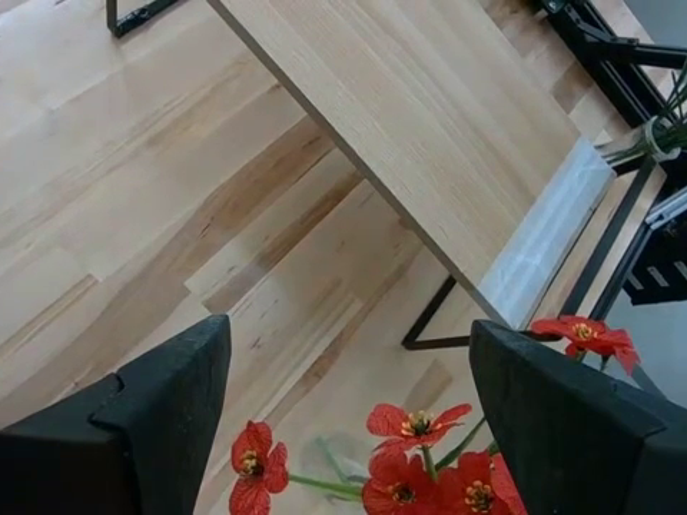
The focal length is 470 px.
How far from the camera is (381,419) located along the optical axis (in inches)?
6.50

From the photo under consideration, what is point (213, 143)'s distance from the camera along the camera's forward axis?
0.420 meters

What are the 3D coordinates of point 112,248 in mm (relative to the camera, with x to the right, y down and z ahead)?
(-187, -8, 364)

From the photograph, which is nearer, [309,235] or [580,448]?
[580,448]

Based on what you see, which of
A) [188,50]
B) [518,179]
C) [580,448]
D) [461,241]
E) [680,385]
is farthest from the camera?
[680,385]

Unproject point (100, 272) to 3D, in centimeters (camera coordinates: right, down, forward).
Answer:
(-19.3, 1.2, 35.7)

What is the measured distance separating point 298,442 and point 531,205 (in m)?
0.274

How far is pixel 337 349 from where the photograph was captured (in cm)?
43.1

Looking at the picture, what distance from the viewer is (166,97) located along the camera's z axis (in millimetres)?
409

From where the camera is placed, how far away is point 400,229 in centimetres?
48.8

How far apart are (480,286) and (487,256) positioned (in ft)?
0.078

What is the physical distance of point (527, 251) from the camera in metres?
0.357

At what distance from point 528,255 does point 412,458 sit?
0.223 metres

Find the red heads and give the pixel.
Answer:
(395, 474)

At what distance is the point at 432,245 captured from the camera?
324 mm

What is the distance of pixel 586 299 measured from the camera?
1.920ft

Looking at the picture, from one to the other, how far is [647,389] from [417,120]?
195.4 cm

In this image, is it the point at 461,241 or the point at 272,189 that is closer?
the point at 461,241
